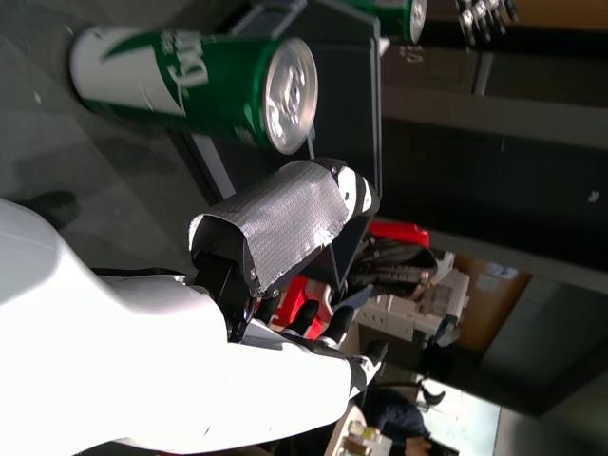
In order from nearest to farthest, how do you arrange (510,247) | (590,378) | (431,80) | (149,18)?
1. (149,18)
2. (431,80)
3. (510,247)
4. (590,378)

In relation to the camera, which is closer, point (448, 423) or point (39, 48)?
point (39, 48)

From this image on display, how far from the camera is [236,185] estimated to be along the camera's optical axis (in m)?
0.34

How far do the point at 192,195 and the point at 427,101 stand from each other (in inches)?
79.27

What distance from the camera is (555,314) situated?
10.629 ft

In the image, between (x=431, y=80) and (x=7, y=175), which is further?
(x=431, y=80)

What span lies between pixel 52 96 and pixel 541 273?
2.87 meters

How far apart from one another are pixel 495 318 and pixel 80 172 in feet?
14.04

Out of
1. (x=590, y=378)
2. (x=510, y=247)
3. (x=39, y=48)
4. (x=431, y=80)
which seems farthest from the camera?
(x=590, y=378)

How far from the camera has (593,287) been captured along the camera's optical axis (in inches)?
93.19

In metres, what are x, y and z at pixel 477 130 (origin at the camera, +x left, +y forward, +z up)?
(-0.952, 2.071, 0.555)

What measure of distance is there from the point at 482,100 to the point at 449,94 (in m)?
0.17

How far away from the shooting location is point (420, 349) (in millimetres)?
3763

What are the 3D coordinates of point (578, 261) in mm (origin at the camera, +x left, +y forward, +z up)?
(-1708, 2325, -201)

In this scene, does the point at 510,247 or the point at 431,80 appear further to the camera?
the point at 510,247

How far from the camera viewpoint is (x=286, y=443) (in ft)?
9.06

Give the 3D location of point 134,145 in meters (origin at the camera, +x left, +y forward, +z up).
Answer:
(0.119, 0.256, 0.058)

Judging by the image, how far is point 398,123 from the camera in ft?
7.44

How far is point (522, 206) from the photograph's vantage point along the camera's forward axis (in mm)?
2360

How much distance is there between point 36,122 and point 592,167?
244.6 centimetres

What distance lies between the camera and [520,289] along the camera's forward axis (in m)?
3.36

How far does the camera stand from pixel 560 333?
11.111 feet

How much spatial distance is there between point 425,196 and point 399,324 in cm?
137.2
